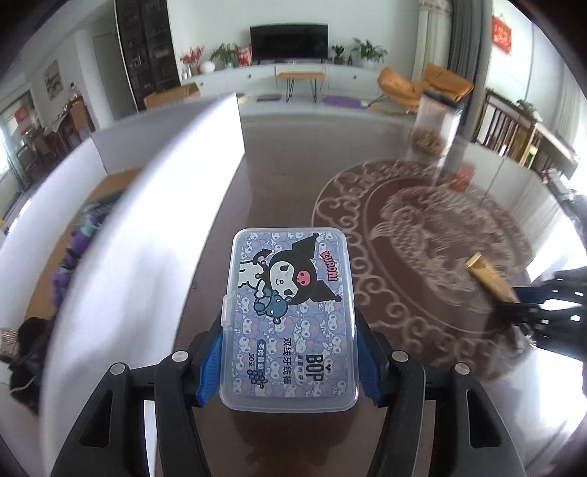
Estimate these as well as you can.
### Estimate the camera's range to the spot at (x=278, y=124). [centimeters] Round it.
40

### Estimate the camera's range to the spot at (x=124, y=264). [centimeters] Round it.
11

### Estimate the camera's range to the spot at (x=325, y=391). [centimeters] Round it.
8

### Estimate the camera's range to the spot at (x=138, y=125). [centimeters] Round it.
25

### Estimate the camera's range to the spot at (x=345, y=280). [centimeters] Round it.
10

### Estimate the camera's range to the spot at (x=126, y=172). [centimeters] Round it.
32

